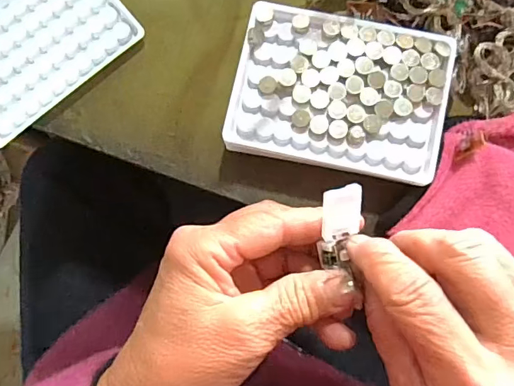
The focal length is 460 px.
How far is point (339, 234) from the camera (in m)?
0.227
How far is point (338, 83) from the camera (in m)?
0.283
